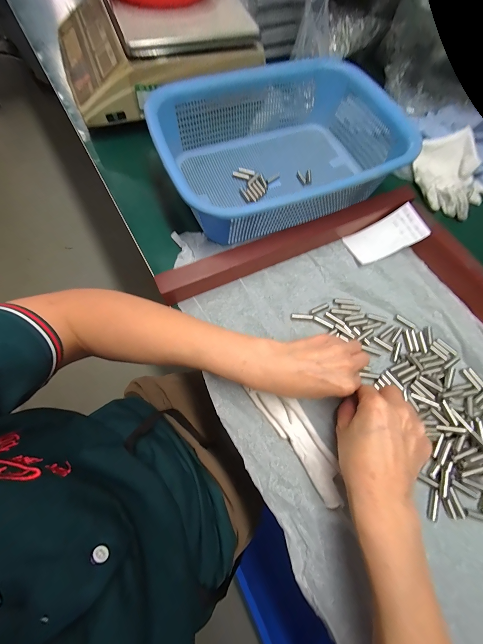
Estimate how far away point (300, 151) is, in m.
0.32
